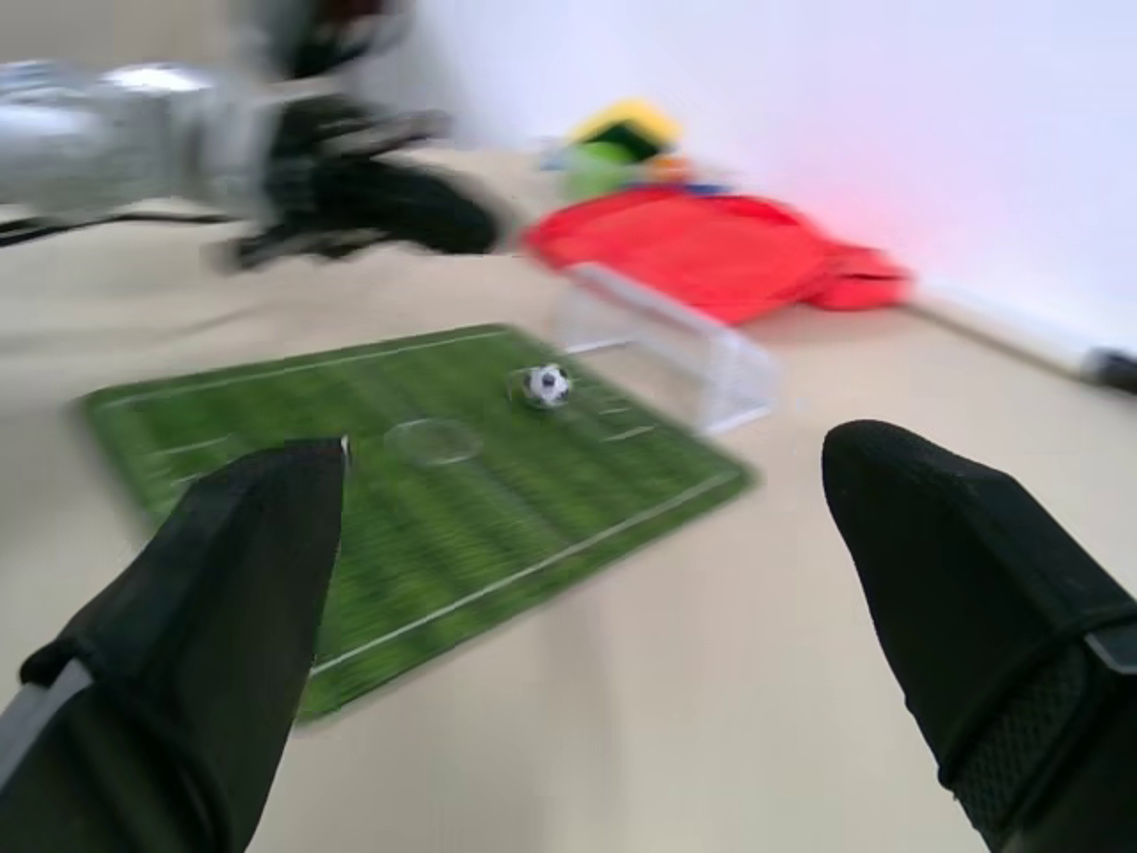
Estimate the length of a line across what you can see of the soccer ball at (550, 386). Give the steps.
True size ~ 2.5 cm
Edges: (523, 386), (571, 386)
Size in pixels = 571 - 523 = 48 px
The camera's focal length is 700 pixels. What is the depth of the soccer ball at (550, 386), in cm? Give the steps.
Distance = focal length * true size / size in pixels = 700 * 2.5 / 48 = 36.5 cm
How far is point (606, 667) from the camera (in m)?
0.210
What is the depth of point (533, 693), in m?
0.198
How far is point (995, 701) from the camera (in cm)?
6.5
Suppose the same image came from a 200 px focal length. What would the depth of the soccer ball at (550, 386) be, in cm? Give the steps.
Distance = focal length * true size / size in pixels = 200 * 2.5 / 48 = 10.4 cm
